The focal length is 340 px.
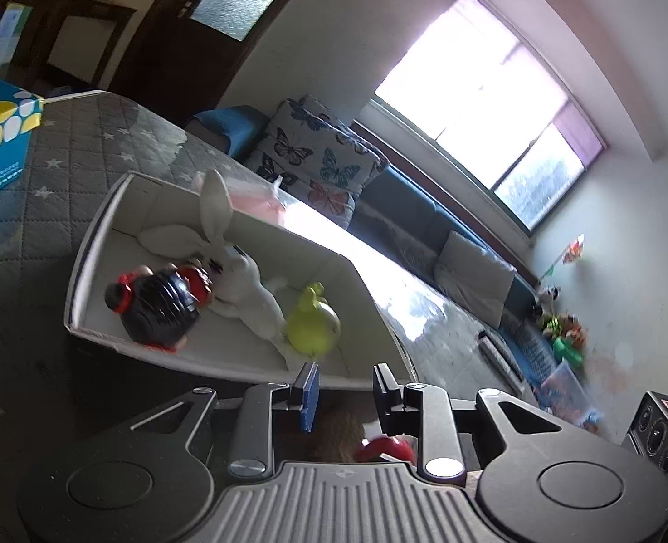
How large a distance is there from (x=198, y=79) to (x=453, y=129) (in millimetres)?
1996

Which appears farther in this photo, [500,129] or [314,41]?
[500,129]

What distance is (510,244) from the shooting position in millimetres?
2751

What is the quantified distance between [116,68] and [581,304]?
3.742m

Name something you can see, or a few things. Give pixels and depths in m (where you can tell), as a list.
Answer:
- white storage box [95,238]: 0.174 m
- white rabbit plush [235,266]: 0.284 m
- yellow-green toy [312,322]: 0.283 m
- grey quilted tablecloth [72,152]

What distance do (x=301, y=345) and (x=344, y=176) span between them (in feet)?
4.817

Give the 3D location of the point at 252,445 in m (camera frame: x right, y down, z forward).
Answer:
(-0.019, 0.039, 0.067)

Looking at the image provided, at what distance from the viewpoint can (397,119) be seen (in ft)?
7.755

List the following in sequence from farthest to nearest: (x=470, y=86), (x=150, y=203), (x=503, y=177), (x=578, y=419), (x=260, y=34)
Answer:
1. (x=503, y=177)
2. (x=470, y=86)
3. (x=260, y=34)
4. (x=578, y=419)
5. (x=150, y=203)

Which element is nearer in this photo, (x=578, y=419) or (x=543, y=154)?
(x=578, y=419)

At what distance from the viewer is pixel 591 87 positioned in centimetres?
182.1

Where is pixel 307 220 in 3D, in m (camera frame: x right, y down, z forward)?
(-0.049, -0.094, 0.611)

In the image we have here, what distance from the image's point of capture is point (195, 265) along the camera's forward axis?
0.255m

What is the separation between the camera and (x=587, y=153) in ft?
7.770

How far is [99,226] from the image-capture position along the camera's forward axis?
18.4cm

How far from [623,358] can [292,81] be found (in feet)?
8.728

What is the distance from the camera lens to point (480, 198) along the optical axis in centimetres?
260.8

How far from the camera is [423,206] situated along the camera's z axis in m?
1.964
